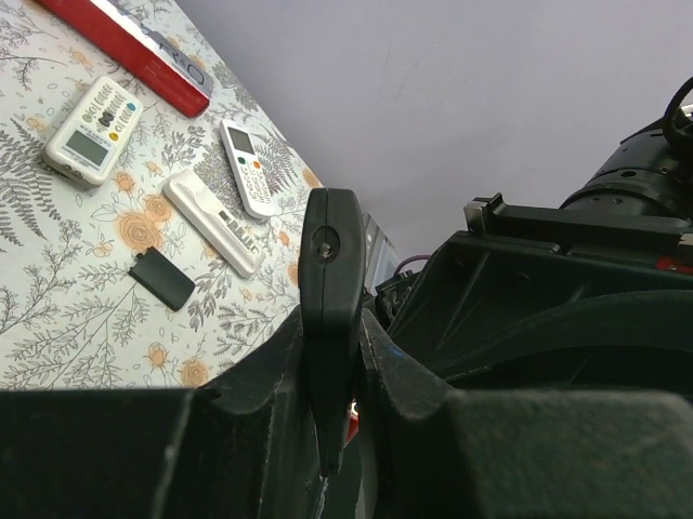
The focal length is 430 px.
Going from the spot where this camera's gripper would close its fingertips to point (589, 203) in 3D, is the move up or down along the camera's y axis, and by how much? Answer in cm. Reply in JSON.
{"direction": "up", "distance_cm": 4.4}

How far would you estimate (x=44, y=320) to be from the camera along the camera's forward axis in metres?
0.297

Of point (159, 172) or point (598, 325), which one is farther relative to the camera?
point (159, 172)

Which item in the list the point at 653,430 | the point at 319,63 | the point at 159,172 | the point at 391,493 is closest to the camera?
the point at 653,430

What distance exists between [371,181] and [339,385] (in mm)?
705

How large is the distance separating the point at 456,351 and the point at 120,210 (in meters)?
0.345

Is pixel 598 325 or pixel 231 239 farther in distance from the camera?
pixel 231 239

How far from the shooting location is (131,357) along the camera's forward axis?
0.335 m

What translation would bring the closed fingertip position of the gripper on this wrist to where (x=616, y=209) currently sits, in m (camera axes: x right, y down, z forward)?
(0.119, -0.041, 0.027)

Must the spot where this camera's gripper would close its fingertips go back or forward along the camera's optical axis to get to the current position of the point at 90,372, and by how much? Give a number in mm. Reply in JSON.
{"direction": "forward", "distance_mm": 157}

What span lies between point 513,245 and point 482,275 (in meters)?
0.017

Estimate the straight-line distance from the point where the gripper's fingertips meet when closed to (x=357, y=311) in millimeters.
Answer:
65

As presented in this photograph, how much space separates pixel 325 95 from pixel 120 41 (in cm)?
33.5

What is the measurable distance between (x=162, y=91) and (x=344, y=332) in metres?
0.505

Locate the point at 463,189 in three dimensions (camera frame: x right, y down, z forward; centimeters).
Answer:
(22.4, -13.1, 75.3)

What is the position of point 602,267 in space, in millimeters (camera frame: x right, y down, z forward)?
(91, 1, 145)

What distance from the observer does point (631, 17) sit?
1.855 feet

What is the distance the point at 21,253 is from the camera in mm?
304

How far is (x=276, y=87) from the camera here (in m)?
0.710

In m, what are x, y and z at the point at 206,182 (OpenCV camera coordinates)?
(-0.156, -0.096, 0.500)

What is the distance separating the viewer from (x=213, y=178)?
0.513 metres

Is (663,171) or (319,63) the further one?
(319,63)

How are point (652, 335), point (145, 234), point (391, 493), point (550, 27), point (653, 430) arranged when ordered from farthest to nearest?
1. point (550, 27)
2. point (145, 234)
3. point (652, 335)
4. point (391, 493)
5. point (653, 430)

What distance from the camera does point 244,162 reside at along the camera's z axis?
0.542 meters

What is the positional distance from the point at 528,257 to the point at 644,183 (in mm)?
75

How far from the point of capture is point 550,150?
0.683 m

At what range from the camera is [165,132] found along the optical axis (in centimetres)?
48.1
